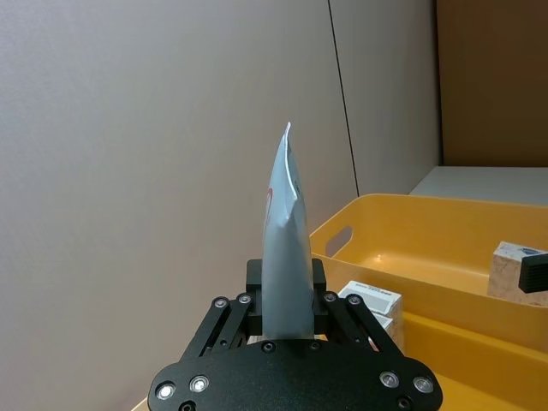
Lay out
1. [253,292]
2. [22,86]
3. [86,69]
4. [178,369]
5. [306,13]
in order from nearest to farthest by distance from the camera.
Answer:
[178,369], [253,292], [22,86], [86,69], [306,13]

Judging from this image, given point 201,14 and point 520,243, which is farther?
point 520,243

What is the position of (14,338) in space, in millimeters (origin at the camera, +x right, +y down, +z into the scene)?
(-208, 106, 268)

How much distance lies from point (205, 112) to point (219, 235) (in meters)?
0.146

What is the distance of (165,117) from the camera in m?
0.345

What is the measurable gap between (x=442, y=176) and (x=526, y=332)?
65.6cm

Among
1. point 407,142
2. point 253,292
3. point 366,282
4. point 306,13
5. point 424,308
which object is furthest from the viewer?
point 407,142

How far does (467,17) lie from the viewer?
790mm

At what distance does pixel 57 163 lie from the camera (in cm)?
27.9

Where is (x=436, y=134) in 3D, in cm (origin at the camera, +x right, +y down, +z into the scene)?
(45.5, -20.4, 93.4)

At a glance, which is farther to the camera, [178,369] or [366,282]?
[366,282]

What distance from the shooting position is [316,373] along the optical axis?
12.2cm

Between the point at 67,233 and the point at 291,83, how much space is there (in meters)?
0.343

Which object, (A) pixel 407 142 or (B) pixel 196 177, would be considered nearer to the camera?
(B) pixel 196 177

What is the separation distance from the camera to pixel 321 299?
16.1 cm

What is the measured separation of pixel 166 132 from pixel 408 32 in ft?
2.131

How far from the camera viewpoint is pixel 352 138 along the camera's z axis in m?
0.615

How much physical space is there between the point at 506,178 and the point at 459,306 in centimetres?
61.5

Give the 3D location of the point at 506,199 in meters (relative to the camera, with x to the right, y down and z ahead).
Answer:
(0.491, -0.015, 0.702)

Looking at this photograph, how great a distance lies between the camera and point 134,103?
32.0 centimetres

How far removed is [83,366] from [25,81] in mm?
250

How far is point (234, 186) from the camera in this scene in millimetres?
420

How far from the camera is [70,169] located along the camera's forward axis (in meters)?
0.286
